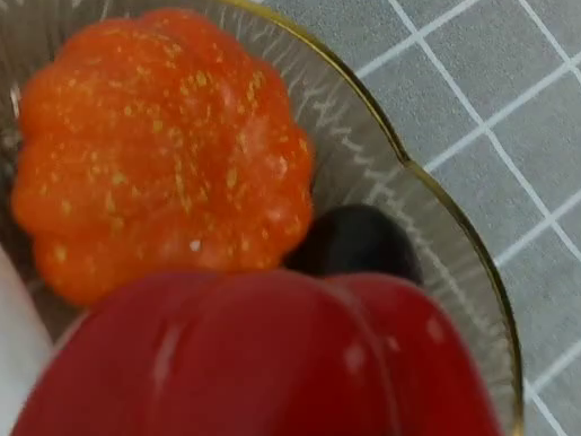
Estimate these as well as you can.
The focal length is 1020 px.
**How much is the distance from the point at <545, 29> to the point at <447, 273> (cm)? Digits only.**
15.1

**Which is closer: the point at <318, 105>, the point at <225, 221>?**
point at <225, 221>

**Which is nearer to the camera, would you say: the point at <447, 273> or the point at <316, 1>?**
point at <447, 273>

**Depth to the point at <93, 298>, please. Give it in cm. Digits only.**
23.4

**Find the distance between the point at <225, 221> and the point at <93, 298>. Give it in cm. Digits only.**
3.7

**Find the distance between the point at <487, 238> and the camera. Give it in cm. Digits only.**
36.2

